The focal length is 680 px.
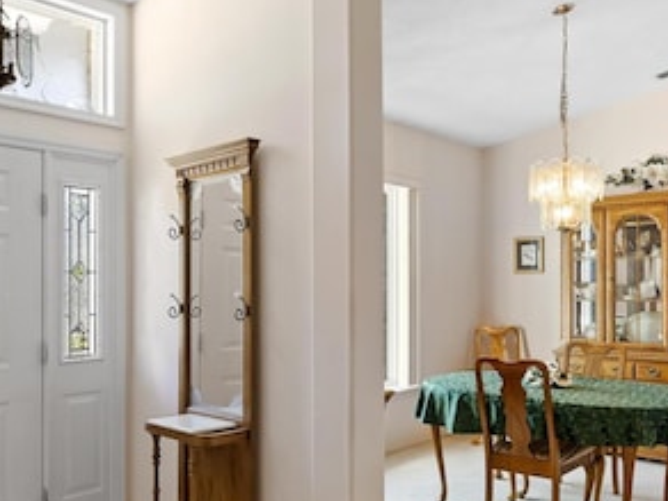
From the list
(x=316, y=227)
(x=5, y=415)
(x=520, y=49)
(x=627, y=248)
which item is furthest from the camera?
(x=627, y=248)

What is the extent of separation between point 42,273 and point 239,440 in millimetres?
1322

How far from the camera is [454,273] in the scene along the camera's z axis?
20.0 feet

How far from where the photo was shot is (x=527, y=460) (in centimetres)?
356

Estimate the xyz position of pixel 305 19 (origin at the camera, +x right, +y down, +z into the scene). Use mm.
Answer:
(-125, -953, 2871)

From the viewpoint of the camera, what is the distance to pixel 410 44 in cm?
424

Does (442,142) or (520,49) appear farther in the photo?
(442,142)

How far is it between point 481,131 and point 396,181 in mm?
1031

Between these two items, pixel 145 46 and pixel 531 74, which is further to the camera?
pixel 531 74

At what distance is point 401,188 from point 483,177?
45.4 inches

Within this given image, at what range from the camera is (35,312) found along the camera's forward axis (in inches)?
128

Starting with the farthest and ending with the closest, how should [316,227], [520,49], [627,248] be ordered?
[627,248] → [520,49] → [316,227]

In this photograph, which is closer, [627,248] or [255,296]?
[255,296]

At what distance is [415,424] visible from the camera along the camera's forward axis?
221 inches

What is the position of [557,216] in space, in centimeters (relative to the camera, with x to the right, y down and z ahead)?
(129, -19, 404)

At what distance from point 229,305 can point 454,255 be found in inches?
134

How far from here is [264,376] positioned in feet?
9.57

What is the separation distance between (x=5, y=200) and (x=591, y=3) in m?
3.29

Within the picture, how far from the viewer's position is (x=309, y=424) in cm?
272

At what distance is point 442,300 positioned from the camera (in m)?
5.94

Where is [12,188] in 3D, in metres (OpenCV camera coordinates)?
(-1.54, -0.29, 3.20)

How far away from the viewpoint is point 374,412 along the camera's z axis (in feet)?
8.49

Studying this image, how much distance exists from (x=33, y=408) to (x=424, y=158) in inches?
148
